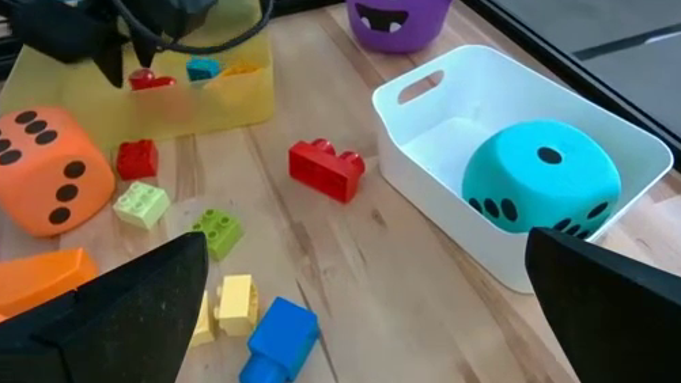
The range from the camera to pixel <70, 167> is 34.6 cm.
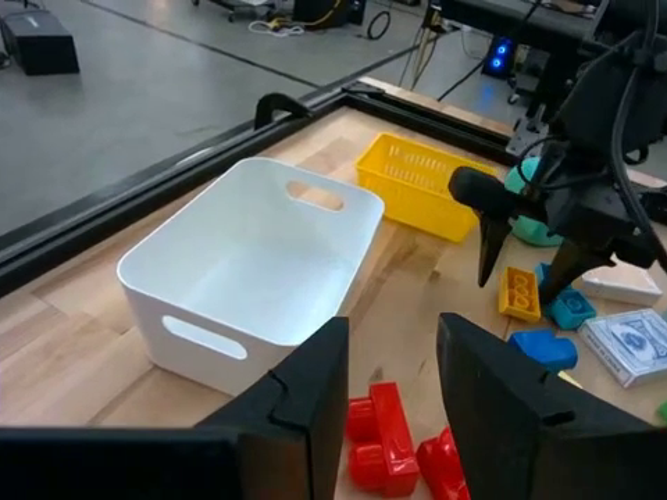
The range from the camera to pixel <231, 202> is 41.2 cm.
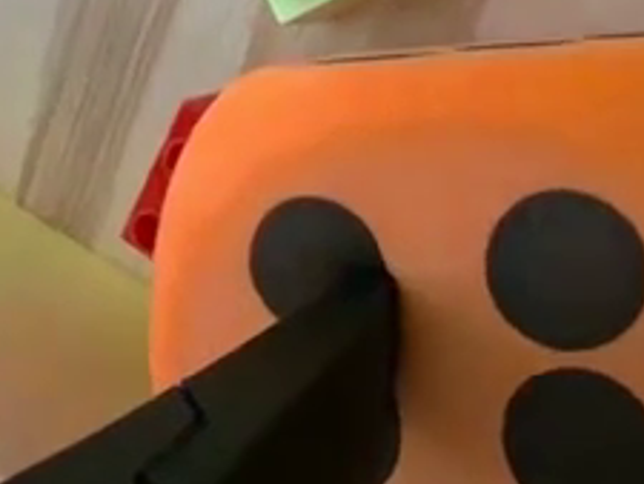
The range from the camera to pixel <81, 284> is 18.7 cm.
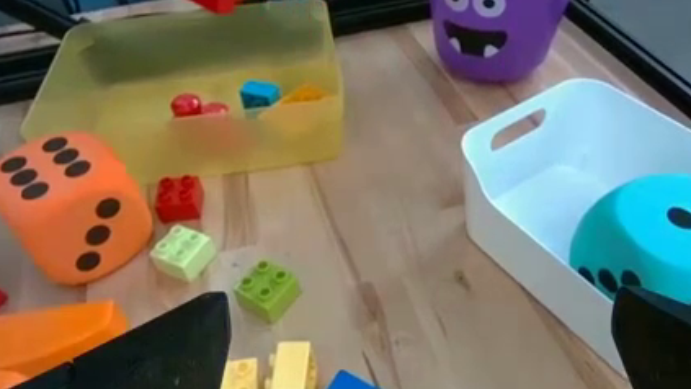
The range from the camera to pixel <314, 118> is 44.1 cm.
